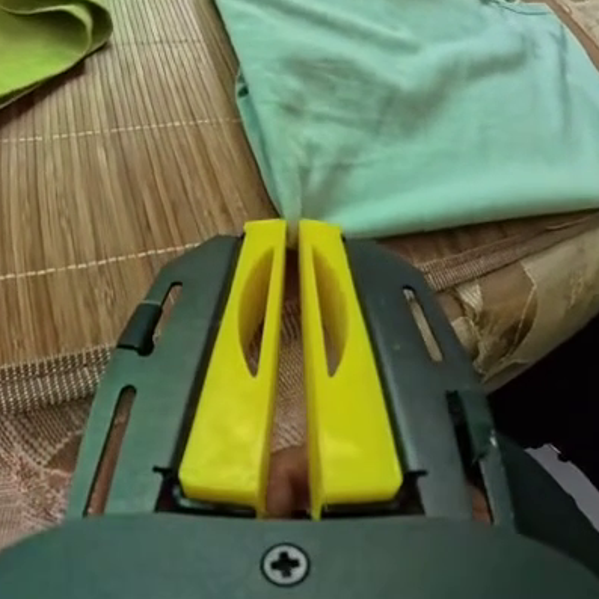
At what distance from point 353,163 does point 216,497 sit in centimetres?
23.0

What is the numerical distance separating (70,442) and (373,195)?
21.1 cm

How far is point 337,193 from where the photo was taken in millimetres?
244

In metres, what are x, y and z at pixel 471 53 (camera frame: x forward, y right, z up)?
(0.374, 0.185, 0.251)

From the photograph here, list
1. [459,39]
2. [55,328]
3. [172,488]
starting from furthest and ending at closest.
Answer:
[459,39] > [55,328] > [172,488]

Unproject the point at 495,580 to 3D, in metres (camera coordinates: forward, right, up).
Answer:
(0.050, 0.027, -0.041)

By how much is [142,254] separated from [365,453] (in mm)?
156

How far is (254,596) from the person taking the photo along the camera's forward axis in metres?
0.049

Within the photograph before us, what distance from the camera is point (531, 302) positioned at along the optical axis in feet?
0.985

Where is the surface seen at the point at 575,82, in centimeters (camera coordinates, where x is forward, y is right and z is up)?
(51.2, 43.0, 31.4)

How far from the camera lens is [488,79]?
379mm

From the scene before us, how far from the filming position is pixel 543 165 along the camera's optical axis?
34.6 centimetres

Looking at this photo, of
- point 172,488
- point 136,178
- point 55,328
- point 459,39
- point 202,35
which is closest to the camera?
point 172,488

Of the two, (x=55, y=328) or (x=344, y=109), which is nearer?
(x=55, y=328)

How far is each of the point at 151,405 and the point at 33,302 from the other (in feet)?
0.412

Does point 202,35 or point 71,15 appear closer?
point 71,15

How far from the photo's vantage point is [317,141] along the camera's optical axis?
0.824 feet

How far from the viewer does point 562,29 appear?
0.604m

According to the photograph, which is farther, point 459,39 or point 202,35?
point 459,39

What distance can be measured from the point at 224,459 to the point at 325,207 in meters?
0.189

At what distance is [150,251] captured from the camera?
19.4cm

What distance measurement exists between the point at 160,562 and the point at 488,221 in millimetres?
297

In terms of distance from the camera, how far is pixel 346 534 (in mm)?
55
